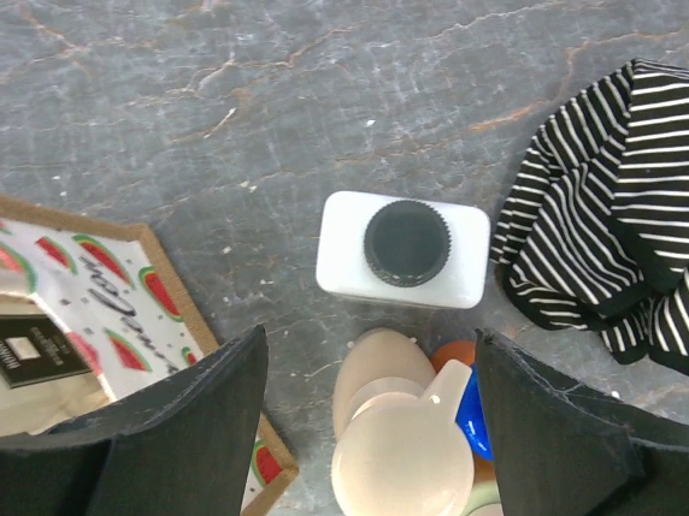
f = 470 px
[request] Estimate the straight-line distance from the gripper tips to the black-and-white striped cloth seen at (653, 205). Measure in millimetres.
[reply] about 236 mm
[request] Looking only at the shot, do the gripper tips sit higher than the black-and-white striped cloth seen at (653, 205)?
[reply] no
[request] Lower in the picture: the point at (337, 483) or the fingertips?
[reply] the point at (337, 483)
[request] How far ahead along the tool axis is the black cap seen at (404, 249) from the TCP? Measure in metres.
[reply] about 0.052 m
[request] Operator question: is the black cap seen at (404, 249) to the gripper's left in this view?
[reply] no
